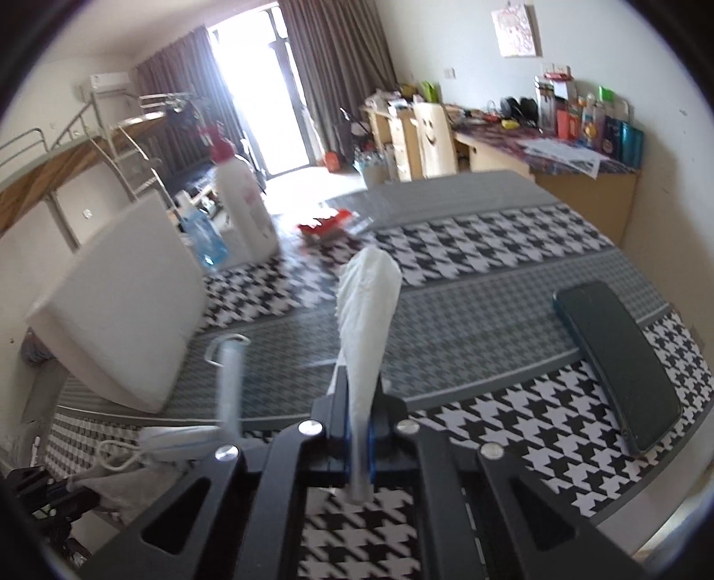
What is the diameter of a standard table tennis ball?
A standard table tennis ball is 40 mm in diameter.
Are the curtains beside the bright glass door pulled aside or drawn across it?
Pulled aside
What's the depth of the point at (368, 304) in this frame? In millimeters, please. Tell me briefly.
Roughly 115 millimeters.
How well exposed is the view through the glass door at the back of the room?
Overexposed, washed out to white
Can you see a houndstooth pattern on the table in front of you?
Yes, the table covering has a black and white houndstooth pattern.
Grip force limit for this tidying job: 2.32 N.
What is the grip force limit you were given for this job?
2.32 N
